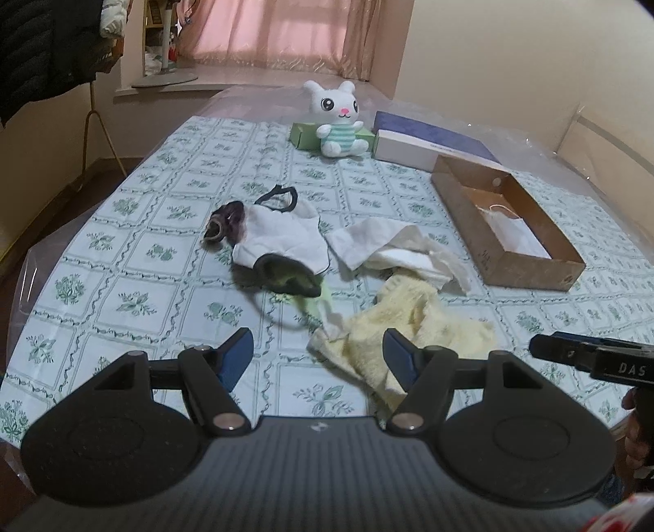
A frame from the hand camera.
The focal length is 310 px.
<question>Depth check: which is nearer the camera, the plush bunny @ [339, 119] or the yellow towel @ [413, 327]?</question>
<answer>yellow towel</answer>
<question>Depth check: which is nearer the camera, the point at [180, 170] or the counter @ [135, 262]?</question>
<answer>counter @ [135, 262]</answer>
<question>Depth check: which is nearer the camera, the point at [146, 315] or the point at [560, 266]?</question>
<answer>point at [146, 315]</answer>
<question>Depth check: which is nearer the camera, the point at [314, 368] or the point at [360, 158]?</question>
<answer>point at [314, 368]</answer>
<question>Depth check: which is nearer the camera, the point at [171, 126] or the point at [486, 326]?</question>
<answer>point at [486, 326]</answer>
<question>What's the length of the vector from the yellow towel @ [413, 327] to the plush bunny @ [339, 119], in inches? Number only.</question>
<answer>19</answer>
